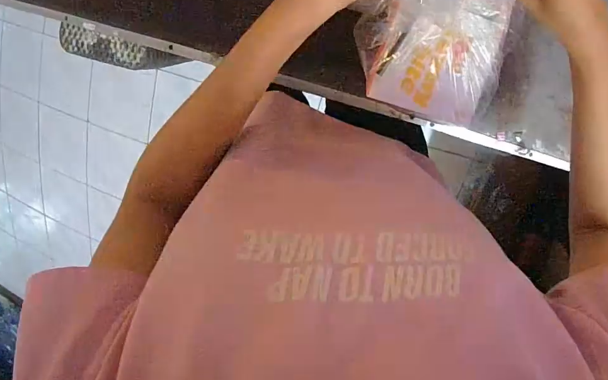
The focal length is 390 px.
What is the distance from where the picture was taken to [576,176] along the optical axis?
276mm

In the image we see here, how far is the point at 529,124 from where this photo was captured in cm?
45.3

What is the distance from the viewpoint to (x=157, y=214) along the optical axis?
0.835ft

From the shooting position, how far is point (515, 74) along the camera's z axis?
0.42m

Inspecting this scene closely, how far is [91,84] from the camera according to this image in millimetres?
1268

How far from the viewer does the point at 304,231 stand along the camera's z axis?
21.9cm

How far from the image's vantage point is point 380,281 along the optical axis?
0.20 m

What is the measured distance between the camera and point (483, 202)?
130.0 centimetres
